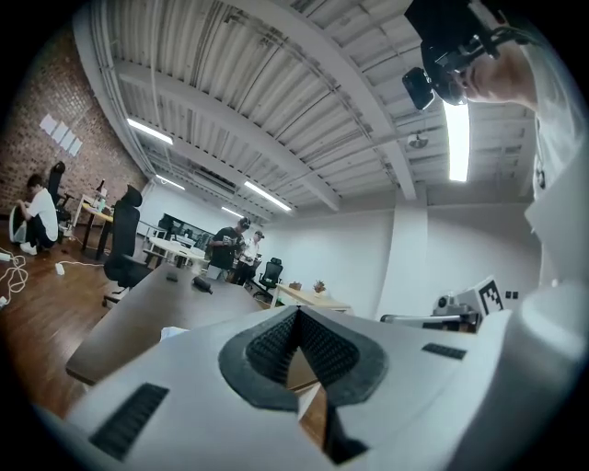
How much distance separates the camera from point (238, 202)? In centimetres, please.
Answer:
approximately 485.8 cm
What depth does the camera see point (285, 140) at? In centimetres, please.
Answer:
approximately 209.3 cm
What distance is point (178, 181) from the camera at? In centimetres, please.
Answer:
approximately 397.8 cm
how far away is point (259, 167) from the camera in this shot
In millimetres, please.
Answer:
approximately 3036 mm
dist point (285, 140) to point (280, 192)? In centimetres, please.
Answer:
approximately 182.7 cm
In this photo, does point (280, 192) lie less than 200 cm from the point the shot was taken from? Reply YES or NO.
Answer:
NO
